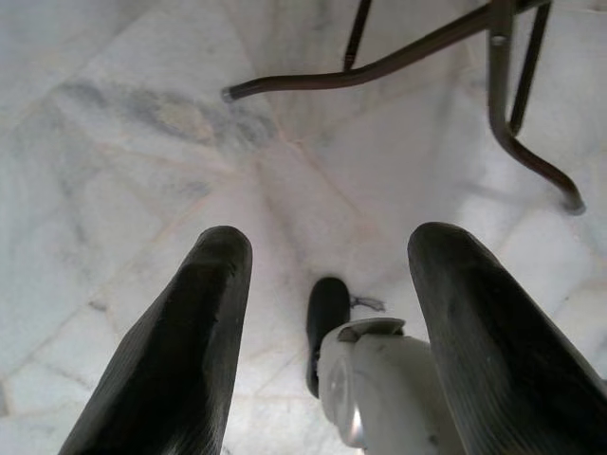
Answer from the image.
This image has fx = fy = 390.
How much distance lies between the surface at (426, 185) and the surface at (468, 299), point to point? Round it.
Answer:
61 cm
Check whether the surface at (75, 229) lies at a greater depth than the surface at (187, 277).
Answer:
Yes
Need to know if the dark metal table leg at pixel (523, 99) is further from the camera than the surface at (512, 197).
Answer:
No
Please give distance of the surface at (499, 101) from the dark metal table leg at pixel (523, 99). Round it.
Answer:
14 cm
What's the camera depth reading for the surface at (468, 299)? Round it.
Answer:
7 cm
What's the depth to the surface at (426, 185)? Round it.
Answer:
65 cm
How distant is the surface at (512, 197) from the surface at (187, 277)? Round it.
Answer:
69 cm
